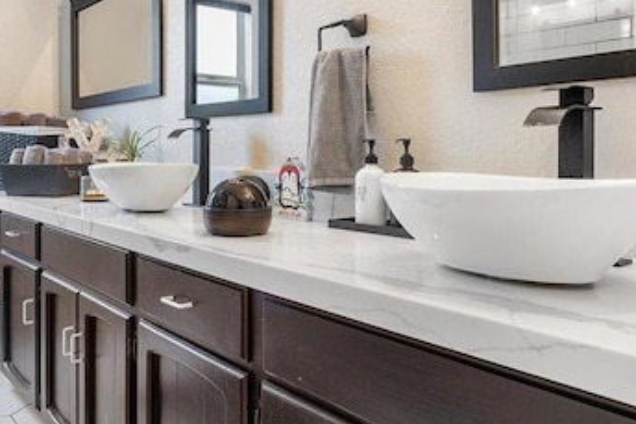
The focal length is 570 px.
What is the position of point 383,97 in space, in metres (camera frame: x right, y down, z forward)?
(0.17, -0.32, 1.57)

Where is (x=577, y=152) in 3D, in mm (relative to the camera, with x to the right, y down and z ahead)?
(473, -115, 1121)

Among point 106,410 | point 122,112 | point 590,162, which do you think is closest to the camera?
point 590,162

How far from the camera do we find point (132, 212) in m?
1.78

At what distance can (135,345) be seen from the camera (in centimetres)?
144

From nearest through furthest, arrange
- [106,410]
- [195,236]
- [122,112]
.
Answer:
[195,236] → [106,410] → [122,112]

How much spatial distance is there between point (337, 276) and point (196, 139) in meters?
1.29

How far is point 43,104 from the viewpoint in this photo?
10.5ft

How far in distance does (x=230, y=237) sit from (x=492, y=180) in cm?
57

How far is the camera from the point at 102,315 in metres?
1.56

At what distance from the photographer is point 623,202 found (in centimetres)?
80

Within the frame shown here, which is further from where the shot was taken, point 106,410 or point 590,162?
point 106,410

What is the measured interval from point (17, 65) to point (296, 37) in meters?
2.13

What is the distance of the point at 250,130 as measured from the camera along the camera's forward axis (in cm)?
200

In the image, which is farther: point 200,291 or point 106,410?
point 106,410

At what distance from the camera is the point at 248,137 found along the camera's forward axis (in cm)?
201

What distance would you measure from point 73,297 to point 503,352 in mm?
1423

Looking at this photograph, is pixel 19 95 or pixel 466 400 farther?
pixel 19 95

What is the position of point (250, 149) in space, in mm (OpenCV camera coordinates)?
(-247, -228, 2010)

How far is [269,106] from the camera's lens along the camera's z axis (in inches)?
74.1

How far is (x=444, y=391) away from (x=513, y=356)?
0.39ft

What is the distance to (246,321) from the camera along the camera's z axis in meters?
1.09

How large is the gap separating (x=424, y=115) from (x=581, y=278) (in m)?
0.71
